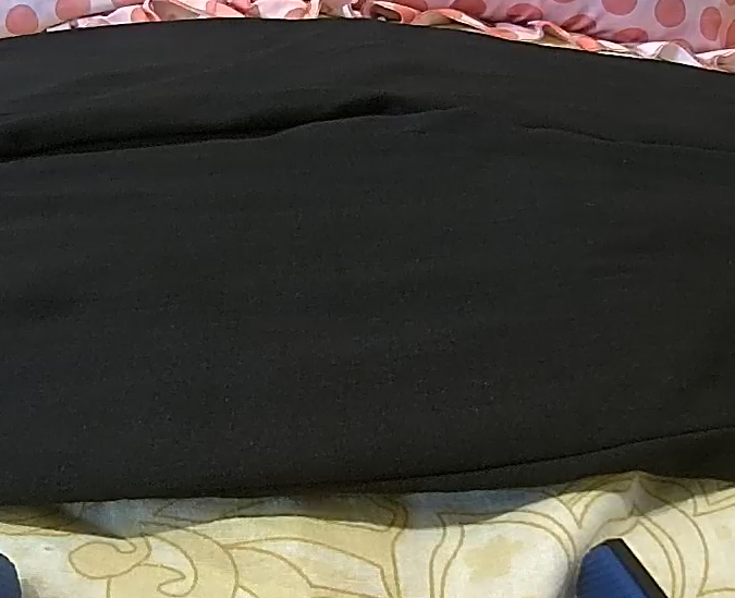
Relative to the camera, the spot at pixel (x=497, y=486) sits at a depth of 12.0 cm.
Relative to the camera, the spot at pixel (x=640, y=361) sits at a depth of 14.8 cm.
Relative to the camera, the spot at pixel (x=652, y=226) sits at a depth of 19.9 cm.
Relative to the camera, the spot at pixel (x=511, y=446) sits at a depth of 12.4 cm.
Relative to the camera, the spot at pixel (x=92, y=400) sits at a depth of 13.3 cm.
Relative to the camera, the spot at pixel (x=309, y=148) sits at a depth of 23.1 cm.
